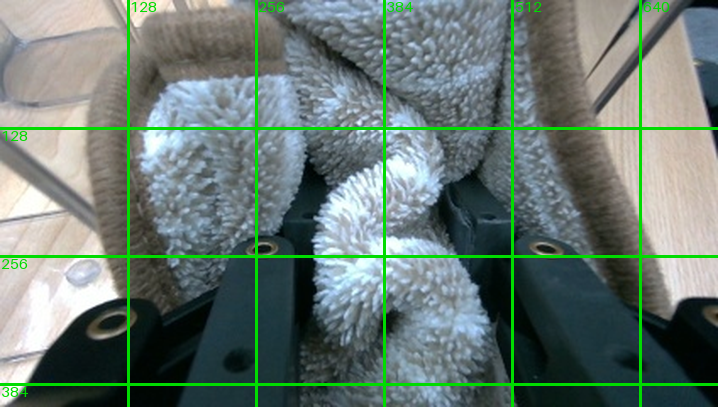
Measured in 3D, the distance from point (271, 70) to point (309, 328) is 5.3 centimetres.
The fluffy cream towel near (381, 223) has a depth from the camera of 7.8 centimetres.
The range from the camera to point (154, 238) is 7.7 centimetres.
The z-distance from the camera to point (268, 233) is 8.2 centimetres.
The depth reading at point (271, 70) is 7.4 centimetres.
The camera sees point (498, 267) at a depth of 7.9 centimetres.
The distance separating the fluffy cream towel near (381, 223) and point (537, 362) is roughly 3.8 centimetres.
